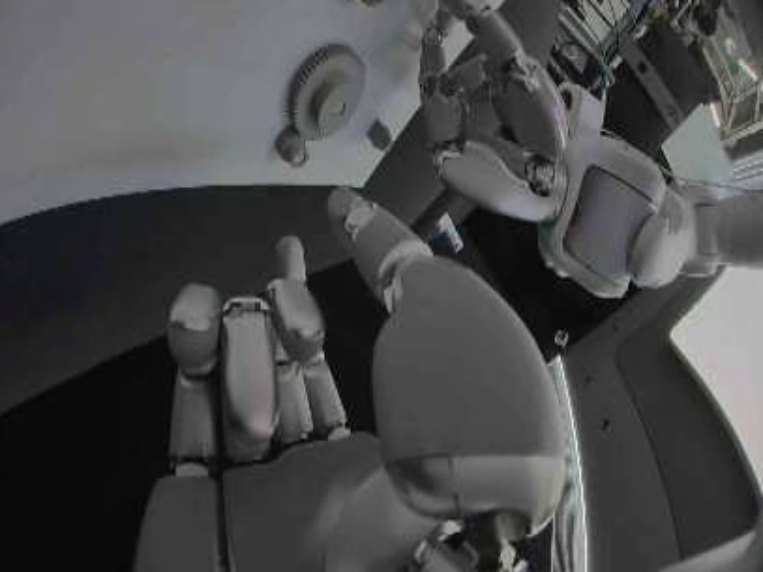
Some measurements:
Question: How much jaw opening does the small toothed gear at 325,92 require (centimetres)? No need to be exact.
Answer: Roughly 6 centimetres.

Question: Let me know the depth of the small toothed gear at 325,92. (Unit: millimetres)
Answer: Roughly 141 millimetres.

